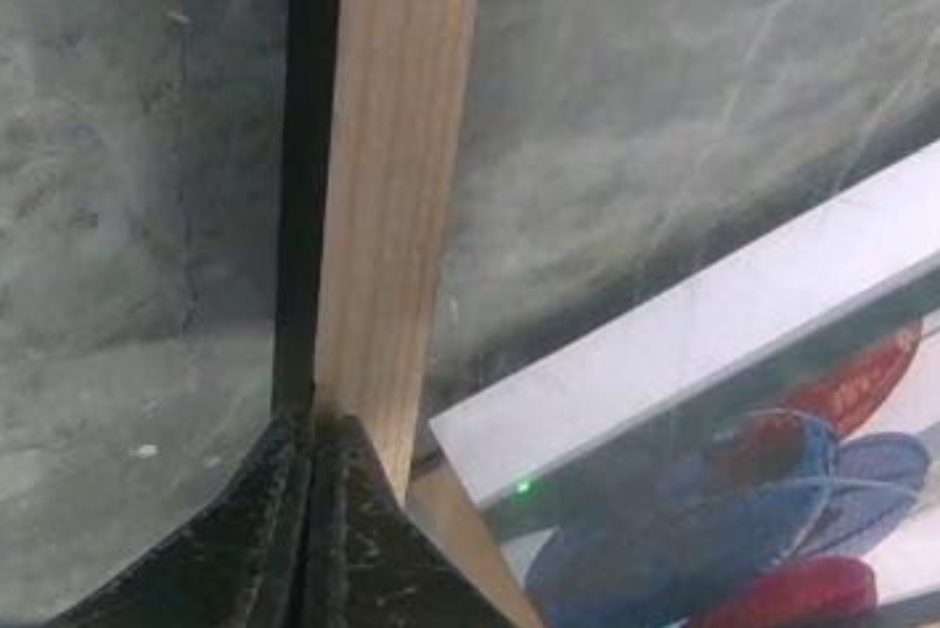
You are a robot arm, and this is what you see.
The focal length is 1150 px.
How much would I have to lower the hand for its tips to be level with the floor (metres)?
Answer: 0.019 m
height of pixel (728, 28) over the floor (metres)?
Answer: 0.000 m
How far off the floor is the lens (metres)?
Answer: 0.122 m
